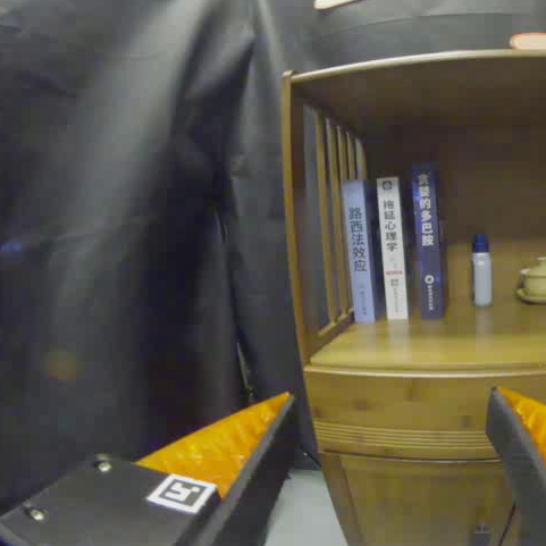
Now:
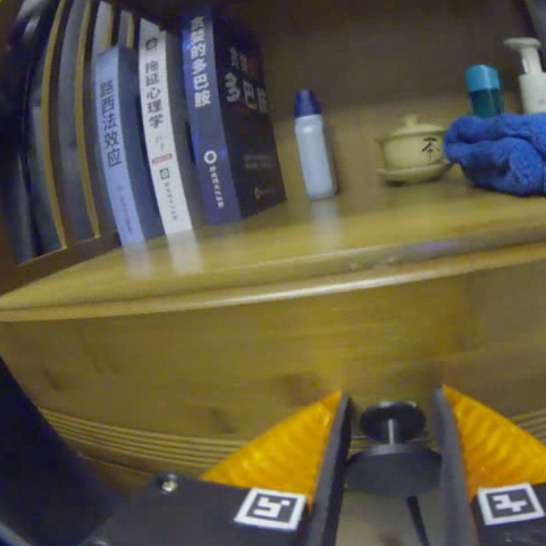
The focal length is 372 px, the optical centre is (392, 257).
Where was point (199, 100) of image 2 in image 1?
[425, 241]
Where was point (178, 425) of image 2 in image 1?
[441, 426]
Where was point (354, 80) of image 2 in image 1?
[508, 220]
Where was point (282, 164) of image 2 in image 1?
[453, 273]
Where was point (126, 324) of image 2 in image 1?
[440, 381]
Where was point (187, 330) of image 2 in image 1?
[473, 385]
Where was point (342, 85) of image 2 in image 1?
[496, 217]
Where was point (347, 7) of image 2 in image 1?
[507, 161]
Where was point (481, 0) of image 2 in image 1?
out of view
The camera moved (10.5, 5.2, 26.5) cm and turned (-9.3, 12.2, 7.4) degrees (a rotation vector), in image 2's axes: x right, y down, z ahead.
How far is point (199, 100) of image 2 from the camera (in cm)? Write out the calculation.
Match in image 1: (425, 241)
Lens distortion: too large to triangulate
Depth by eye ≈ 29.2 cm
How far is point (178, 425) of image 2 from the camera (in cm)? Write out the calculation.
Match in image 1: (441, 426)
Lens distortion: too large to triangulate
Depth by eye ≈ 15.1 cm
